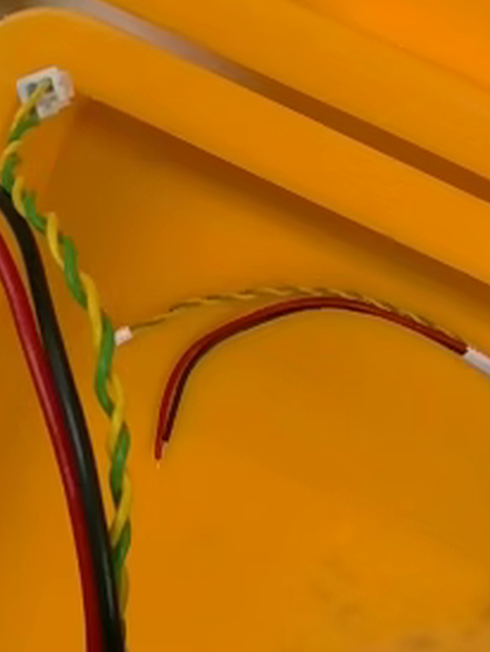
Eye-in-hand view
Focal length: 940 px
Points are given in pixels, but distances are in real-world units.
The direct distance between point (205, 139) and point (346, 562) works out to 0.153 m.
The distance from point (148, 555) to point (443, 393) is 0.103 m.
Ranking point (346, 186) and point (443, 393) by depth, the farther comes out as point (443, 393).
In this image, the depth of point (331, 41) is roughly 0.192 m.
Measured from the camera, the farther of point (346, 562) and point (205, 139) is point (346, 562).
Point (148, 555) is at a depth of 0.296 m.
The camera is separated from point (441, 650) by 0.302 m.
